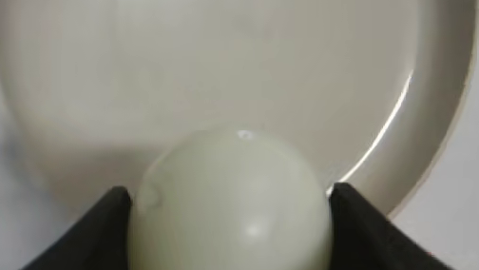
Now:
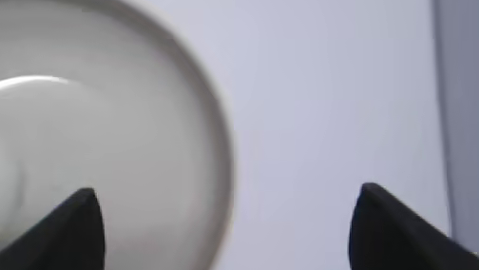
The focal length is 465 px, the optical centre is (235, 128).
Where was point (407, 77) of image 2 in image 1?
out of view
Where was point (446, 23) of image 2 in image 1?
out of view
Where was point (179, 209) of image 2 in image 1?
[380, 93]
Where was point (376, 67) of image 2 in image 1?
out of view
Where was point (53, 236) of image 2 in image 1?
on the gripper
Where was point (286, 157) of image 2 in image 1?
out of view
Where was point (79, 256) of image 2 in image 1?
on the gripper
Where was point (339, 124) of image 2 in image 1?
out of view
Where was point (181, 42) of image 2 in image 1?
out of view
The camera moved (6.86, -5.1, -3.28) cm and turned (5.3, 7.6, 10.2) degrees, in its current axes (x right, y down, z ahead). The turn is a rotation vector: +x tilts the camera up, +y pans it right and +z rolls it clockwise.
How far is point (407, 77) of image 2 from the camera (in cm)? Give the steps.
Match in image 1: out of view, so can't triangulate
Depth by eye ≈ 34.3 cm
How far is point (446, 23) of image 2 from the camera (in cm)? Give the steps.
Match in image 1: out of view, so can't triangulate
Depth by eye ≈ 35.8 cm
